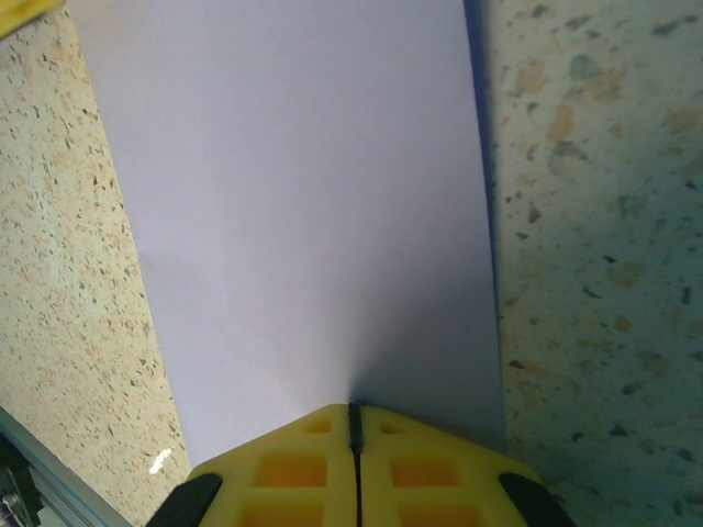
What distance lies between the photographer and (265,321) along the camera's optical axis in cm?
10.0

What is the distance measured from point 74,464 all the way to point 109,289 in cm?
16.1

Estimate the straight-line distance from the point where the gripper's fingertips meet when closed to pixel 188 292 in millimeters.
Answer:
58

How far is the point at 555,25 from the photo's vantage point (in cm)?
5.1

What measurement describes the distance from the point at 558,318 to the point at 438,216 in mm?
23

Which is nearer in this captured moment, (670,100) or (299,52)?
(670,100)

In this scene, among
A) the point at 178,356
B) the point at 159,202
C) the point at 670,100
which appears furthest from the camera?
the point at 178,356

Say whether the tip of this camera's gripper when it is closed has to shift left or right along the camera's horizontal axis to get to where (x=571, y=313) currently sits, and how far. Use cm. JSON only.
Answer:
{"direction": "right", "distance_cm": 3.0}

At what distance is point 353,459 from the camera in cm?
6.7

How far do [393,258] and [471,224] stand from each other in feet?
0.050

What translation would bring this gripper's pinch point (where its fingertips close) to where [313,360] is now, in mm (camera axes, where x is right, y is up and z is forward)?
(-10, 14, 2)

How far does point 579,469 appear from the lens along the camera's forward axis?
0.068 metres

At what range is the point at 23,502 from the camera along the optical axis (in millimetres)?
316

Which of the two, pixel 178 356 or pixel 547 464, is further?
pixel 178 356

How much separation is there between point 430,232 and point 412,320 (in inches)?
0.66

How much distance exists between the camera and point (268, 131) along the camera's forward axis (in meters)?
0.081

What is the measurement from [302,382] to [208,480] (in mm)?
39

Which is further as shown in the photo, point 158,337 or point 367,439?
point 158,337

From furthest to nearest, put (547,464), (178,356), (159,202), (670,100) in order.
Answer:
(178,356)
(159,202)
(547,464)
(670,100)

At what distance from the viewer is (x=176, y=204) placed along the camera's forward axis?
0.105 meters

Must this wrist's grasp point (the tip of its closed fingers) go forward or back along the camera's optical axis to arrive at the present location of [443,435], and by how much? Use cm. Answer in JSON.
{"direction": "back", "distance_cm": 1.8}

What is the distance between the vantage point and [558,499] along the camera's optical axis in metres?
0.072

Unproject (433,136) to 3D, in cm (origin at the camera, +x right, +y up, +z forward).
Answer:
(1.2, 2.0, 6.4)

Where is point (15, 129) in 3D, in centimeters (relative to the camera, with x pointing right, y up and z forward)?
(-11.4, 4.7, 14.3)

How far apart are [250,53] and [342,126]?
0.078 ft

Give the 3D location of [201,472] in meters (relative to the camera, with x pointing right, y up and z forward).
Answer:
(-0.023, -0.030, 0.064)

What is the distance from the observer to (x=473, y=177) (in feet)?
0.205
